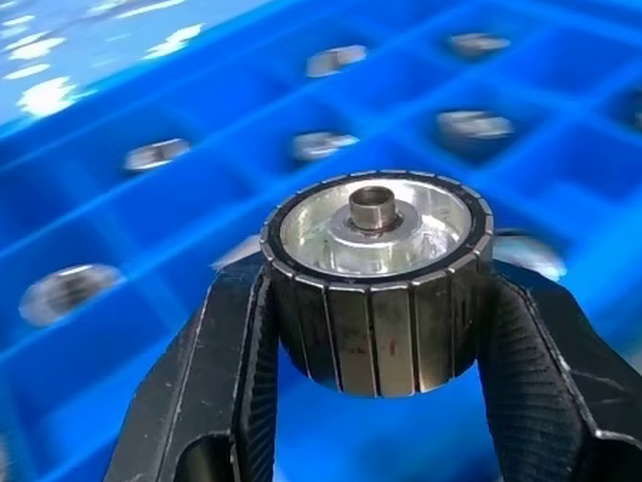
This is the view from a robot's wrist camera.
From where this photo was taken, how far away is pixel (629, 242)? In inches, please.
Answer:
I'd estimate 5.5 inches.
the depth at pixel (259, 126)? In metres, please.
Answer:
Maybe 0.235 metres.
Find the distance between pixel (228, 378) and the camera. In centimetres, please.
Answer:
The depth is 6.6 centimetres.
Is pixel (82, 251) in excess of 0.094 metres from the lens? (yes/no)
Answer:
Yes
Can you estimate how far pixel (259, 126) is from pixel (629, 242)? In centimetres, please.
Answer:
They're about 14.7 centimetres apart.
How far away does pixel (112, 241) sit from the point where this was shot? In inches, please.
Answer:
The depth is 8.4 inches.
